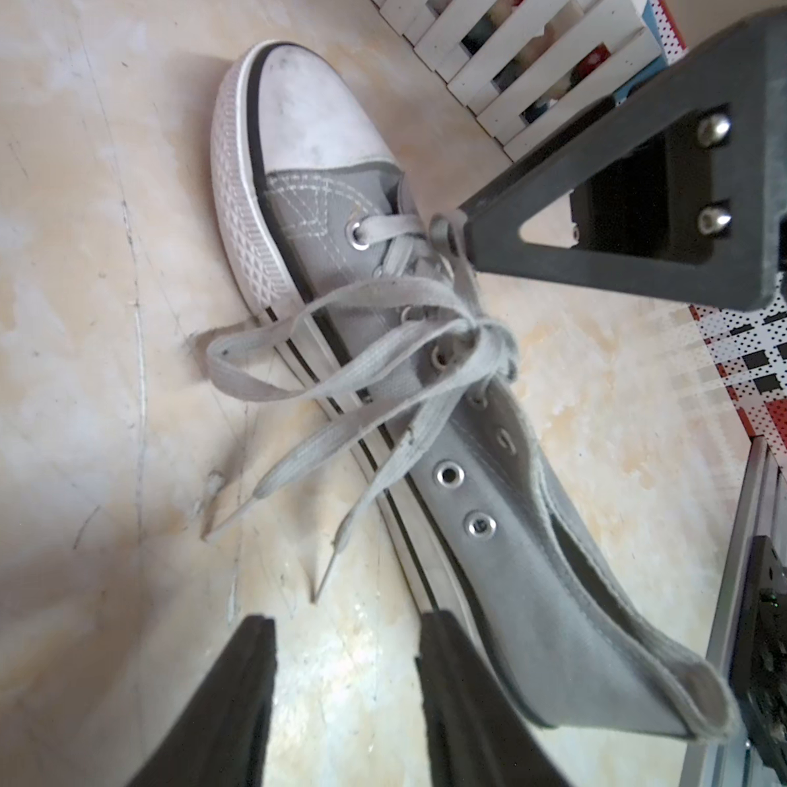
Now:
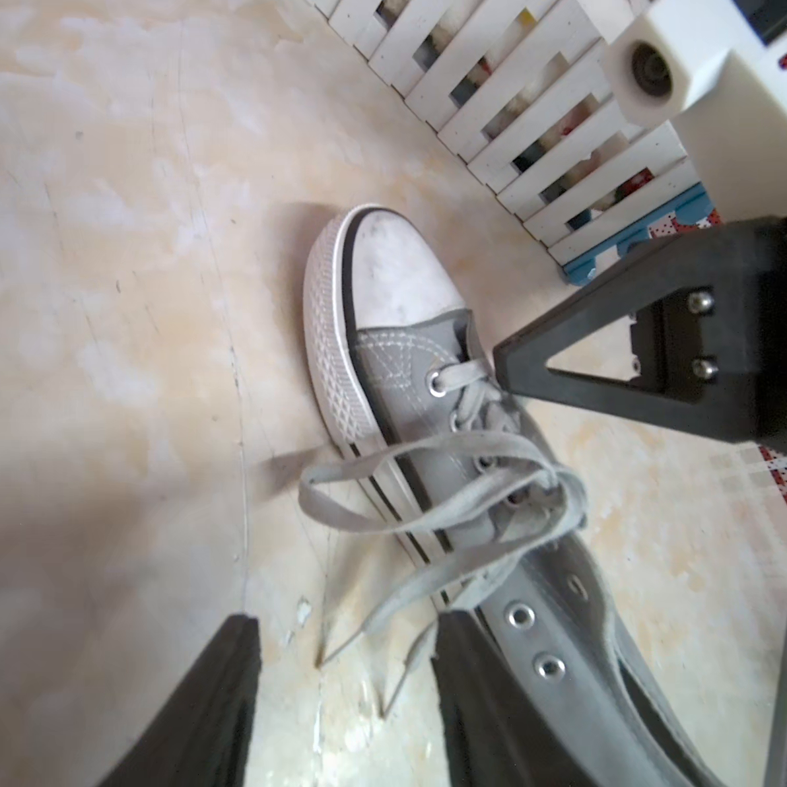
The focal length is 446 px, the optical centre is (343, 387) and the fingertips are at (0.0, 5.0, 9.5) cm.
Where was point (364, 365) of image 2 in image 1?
[274, 213]
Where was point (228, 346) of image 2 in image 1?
[119, 200]
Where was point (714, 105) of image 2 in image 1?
out of view
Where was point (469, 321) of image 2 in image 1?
[401, 180]
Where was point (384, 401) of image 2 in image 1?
[298, 253]
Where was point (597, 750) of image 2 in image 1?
[527, 605]
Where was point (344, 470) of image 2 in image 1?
[261, 337]
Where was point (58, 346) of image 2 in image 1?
out of view
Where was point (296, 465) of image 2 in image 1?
[205, 334]
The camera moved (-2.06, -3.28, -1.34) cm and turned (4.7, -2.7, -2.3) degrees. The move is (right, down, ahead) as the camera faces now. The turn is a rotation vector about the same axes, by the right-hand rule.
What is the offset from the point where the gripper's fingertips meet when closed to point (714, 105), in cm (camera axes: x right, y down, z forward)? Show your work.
Match in image 1: out of view, so can't triangulate
Depth ≈ 14.3 cm
Right of the camera ≈ 11.9 cm
Down from the camera ≈ -8.5 cm
Offset = (right, down, depth) - fingertips = (11.9, -8.5, 14.3) - (0.0, 5.0, 9.5) = (11.9, -13.5, 4.8) cm
Would closing now pinch that exact spot? no
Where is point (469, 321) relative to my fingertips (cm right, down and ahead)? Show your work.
Match in image 1: (401, 180)
Lens distortion: small, but non-square pixels can throw off triangulation
Depth ≈ 18.9 cm
Right of the camera ≈ 5.3 cm
Down from the camera ≈ -2.6 cm
Offset = (right, down, depth) - fingertips = (5.3, -2.6, 18.9) - (0.0, 5.0, 9.5) = (5.3, -7.6, 9.4) cm
Would closing now pinch that exact spot? no
